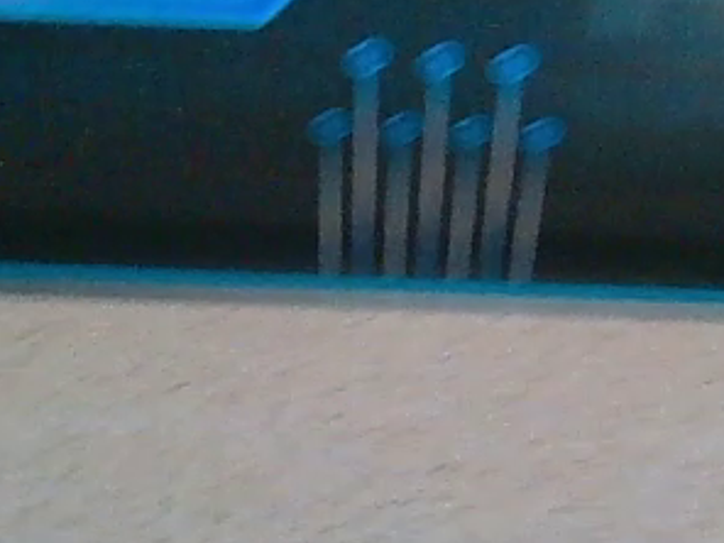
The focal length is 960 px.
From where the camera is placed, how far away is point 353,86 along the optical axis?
0.491 metres

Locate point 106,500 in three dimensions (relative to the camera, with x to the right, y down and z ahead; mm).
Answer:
(-109, 98, 412)

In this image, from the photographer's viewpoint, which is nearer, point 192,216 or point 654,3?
point 654,3

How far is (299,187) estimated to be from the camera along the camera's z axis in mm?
527

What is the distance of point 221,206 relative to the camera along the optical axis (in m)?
0.537

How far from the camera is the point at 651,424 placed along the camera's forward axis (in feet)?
1.476

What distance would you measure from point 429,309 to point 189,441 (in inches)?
6.06

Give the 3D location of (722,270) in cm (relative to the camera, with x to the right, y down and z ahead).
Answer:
(21.2, -0.1, 54.8)

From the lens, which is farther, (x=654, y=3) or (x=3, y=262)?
(x=3, y=262)

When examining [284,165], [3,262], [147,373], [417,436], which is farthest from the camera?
[3,262]

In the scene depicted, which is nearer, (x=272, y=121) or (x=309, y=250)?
(x=272, y=121)

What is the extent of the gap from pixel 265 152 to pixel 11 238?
0.160 metres

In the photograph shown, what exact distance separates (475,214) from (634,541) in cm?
20.7

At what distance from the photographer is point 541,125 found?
0.499 m

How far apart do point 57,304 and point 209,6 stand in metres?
0.177

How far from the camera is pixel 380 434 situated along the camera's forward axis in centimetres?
44.4

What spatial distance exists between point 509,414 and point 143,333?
7.58 inches

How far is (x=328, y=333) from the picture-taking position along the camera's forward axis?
0.501 m

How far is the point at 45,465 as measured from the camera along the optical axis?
0.427 metres

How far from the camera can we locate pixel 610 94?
487 mm

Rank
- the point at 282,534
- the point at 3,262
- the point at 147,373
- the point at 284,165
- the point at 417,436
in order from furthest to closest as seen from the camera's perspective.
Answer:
the point at 3,262
the point at 284,165
the point at 147,373
the point at 417,436
the point at 282,534

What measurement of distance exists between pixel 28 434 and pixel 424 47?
10.38 inches

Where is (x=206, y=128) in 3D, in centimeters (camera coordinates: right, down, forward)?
(-8.1, -7.5, 50.9)
